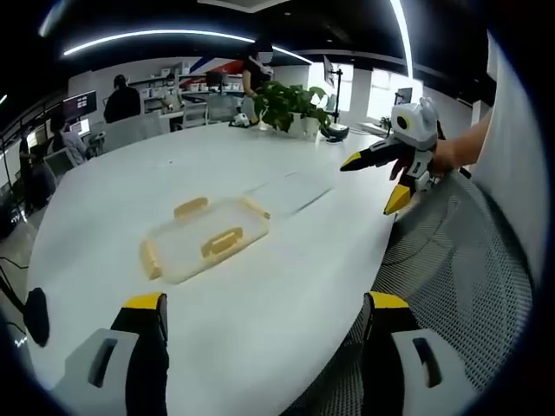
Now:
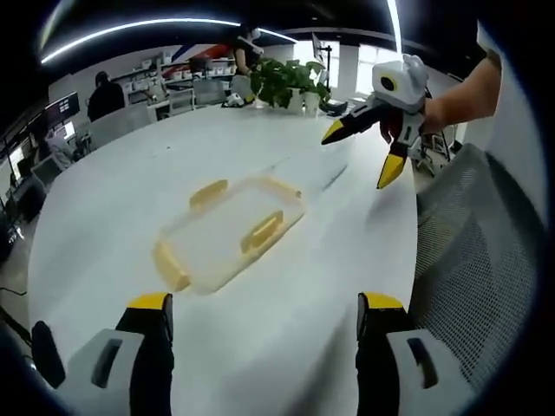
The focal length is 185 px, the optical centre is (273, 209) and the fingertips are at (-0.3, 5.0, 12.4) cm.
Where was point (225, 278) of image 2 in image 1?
[187, 275]
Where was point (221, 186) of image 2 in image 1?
[201, 203]
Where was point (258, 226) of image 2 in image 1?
[217, 237]
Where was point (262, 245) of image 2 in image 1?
[221, 253]
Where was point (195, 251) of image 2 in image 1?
[170, 251]
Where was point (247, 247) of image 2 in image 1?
[207, 253]
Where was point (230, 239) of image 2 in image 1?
[199, 246]
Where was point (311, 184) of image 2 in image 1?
[285, 207]
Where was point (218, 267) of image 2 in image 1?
[185, 266]
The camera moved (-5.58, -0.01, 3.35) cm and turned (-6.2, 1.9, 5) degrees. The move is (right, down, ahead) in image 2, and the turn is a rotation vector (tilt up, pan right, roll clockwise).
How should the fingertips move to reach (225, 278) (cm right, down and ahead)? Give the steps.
In image 1: (187, 275)
Lens distortion: too large to triangulate
Depth by eye ≈ 16.4 cm
Right of the camera ≈ -4.7 cm
Down from the camera ≈ 6.6 cm
Offset = (right, down, depth) - fingertips = (-4.7, 6.6, 16.4) - (-0.3, 5.0, 12.4) = (-4.4, 1.6, 4.0) cm
Is that point where the fingertips would close? no
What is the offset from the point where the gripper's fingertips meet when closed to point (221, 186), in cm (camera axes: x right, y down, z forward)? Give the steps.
In image 1: (201, 203)
Lens distortion: too large to triangulate
Depth by eye ≈ 24.2 cm
Right of the camera ≈ -7.1 cm
Down from the camera ≈ -3.1 cm
Offset = (right, down, depth) - fingertips = (-7.1, -3.1, 24.2) - (-0.3, 5.0, 12.4) = (-6.8, -8.1, 11.8) cm
Is that point where the fingertips would close? no
